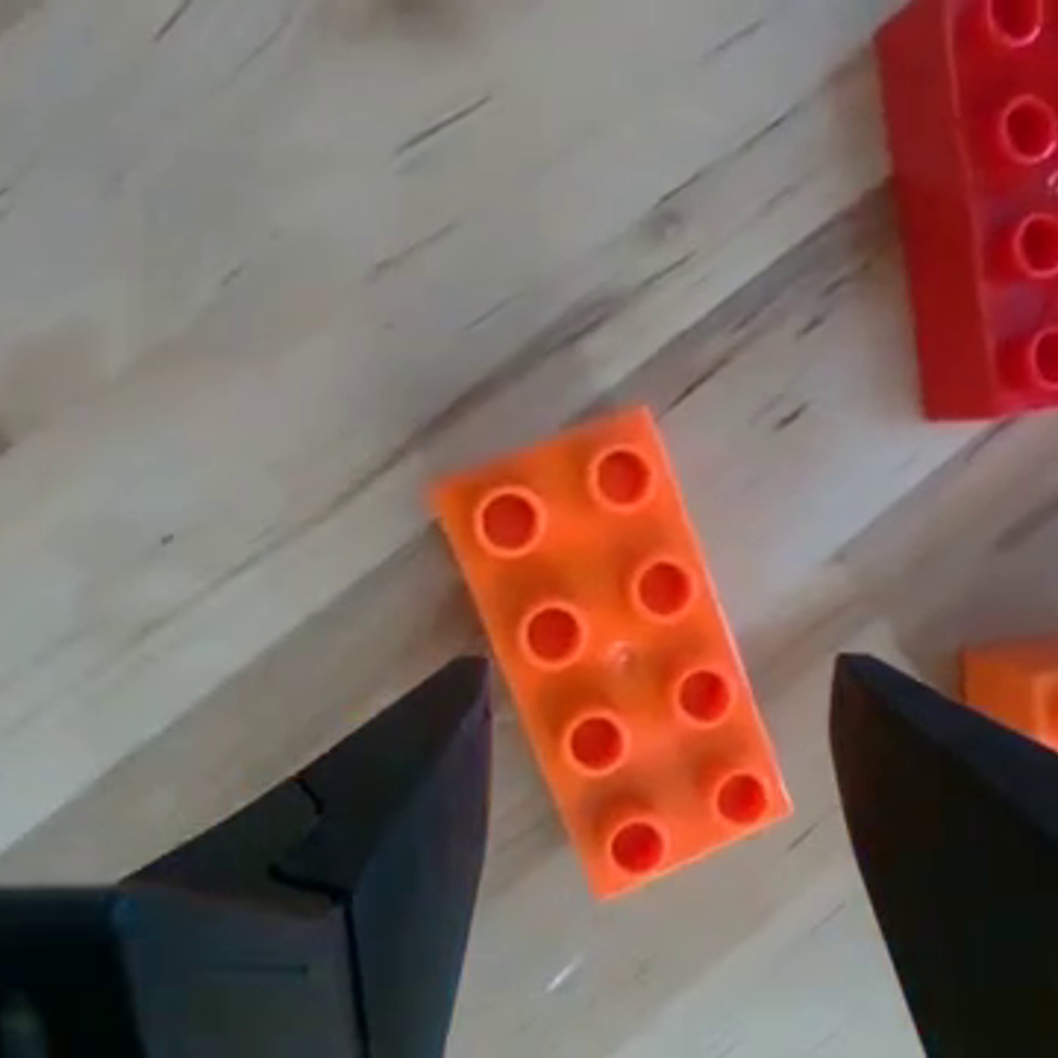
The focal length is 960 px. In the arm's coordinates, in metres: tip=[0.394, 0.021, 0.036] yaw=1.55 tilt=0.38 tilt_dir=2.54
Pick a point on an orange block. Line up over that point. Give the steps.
Orange block: pixel (559, 518)
Going straight down, the gripper lands at: (622, 659)
Offset right in the picture ≈ -0.009 m
Offset up in the picture ≈ 0.020 m
Picture right, in the arm's axes = (cos(yaw), sin(yaw)) = (cos(1.55), sin(1.55)) = (0.021, 1.000)
Picture up, in the arm's axes = (-sin(yaw), cos(yaw)) = (-1.000, 0.021)
Move = offset right × picture right + offset up × picture up = -0.009 × (0.021, 1.000) + 0.020 × (-1.000, 0.021) = (-0.020, -0.009) m
Goal = tip + move = (0.394, 0.021) + (-0.020, -0.009) = (0.374, 0.012) m
Distance to move = √((-0.020)² + (-0.009)²) = 0.022 m
Lined up before the move (within 0.02 m)? 0.022 ≥ 0.02, so no
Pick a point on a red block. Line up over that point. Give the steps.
Red block: pixel (1018, 104)
Going straight down, the gripper lands at: (622, 659)
Offset right in the picture ≈ 0.054 m
Offset up in the picture ≈ 0.077 m
Picture right, in the arm's axes = (cos(yaw), sin(yaw)) = (cos(1.55), sin(1.55)) = (0.021, 1.000)
Picture up, in the arm's axes = (-sin(yaw), cos(yaw)) = (-1.000, 0.021)
Move = offset right × picture right + offset up × picture up = 0.054 × (0.021, 1.000) + 0.077 × (-1.000, 0.021) = (-0.076, 0.056) m
Goal = tip + move = (0.394, 0.021) + (-0.076, 0.056) = (0.318, 0.077) m
Distance to move = √((-0.076)² + 0.056²) = 0.094 m
Lined up before the move (within 0.02 m)? 0.094 ≥ 0.02, so no
